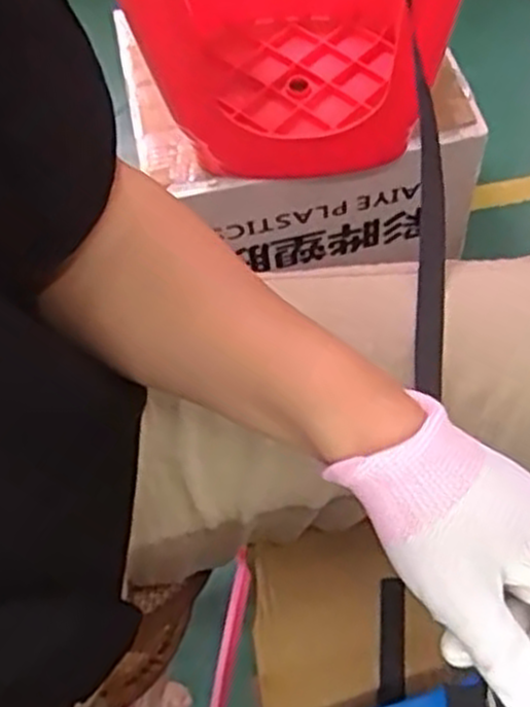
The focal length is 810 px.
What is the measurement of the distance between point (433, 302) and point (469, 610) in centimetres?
18.4

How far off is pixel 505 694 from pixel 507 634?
0.073 feet

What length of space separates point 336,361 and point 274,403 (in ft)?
0.109

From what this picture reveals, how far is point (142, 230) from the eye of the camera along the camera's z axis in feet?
1.268

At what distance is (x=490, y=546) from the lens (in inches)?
12.47

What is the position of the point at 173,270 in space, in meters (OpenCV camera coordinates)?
(-0.042, -0.040, 0.380)

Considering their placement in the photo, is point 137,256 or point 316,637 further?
point 316,637

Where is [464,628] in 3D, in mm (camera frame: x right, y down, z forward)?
(77, 104, 322)

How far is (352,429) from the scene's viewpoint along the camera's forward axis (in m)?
0.333

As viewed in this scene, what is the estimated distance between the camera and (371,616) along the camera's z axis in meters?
0.545

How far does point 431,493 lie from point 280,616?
257 millimetres

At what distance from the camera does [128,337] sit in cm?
38.9

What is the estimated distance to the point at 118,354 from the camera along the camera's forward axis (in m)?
0.399

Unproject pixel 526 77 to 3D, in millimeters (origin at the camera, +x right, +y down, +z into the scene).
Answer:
(471, -497, 1367)

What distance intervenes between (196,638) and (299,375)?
729 millimetres

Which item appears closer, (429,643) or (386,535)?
(386,535)

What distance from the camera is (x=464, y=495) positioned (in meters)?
0.327

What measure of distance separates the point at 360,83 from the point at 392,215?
18.1 centimetres

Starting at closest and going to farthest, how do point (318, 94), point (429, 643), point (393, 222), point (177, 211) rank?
point (177, 211) → point (429, 643) → point (318, 94) → point (393, 222)

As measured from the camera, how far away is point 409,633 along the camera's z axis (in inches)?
21.09

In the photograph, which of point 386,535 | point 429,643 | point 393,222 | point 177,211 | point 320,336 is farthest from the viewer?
point 393,222

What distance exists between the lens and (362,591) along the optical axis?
1.820 feet

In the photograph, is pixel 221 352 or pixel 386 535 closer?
pixel 386 535
